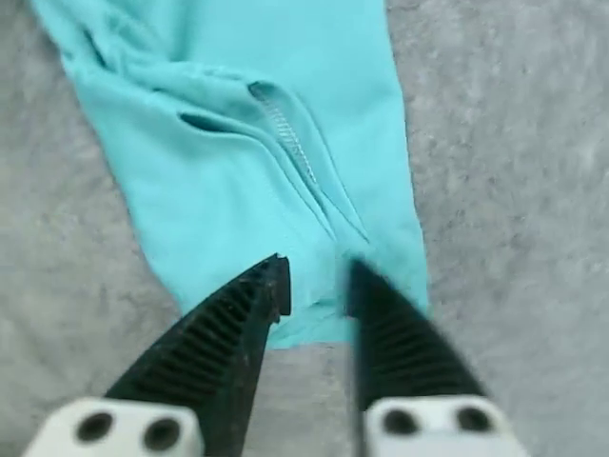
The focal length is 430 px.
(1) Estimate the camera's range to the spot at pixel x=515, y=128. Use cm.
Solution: Roughly 20.7 cm
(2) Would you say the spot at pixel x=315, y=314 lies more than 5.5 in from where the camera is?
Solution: Yes
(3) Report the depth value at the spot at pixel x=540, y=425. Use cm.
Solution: Roughly 30.5 cm
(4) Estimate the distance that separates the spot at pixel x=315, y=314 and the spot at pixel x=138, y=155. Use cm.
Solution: Roughly 11.6 cm
